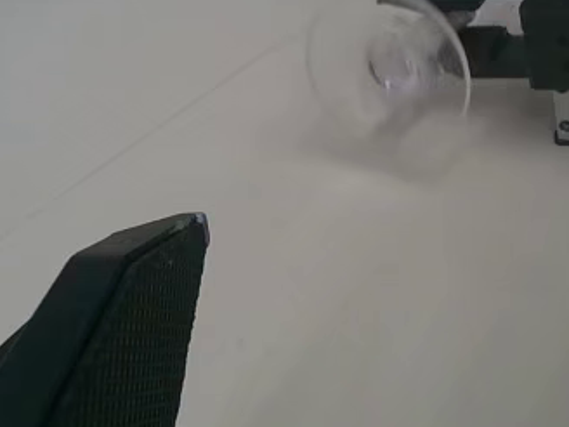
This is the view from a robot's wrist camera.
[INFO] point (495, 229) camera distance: 9.5 in
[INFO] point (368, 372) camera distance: 8.2 in
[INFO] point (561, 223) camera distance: 9.3 in
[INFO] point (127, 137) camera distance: 12.8 in
